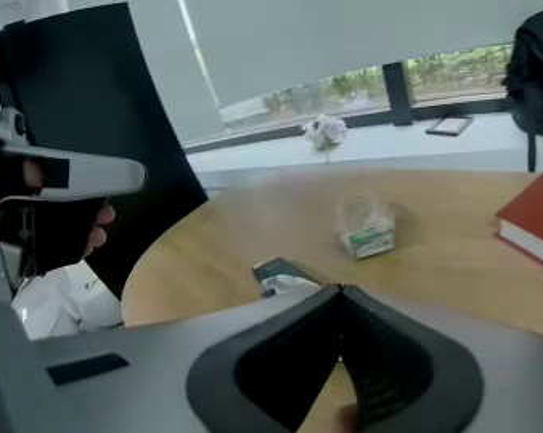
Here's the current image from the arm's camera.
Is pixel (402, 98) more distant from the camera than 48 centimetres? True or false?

true

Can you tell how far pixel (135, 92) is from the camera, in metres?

roughly 0.60 metres

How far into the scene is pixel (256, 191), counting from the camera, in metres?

roughly 0.58 metres

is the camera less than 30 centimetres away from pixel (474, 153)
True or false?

false

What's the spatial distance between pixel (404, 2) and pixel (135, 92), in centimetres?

roughly 80 centimetres

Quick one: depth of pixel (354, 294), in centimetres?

roughly 10 centimetres

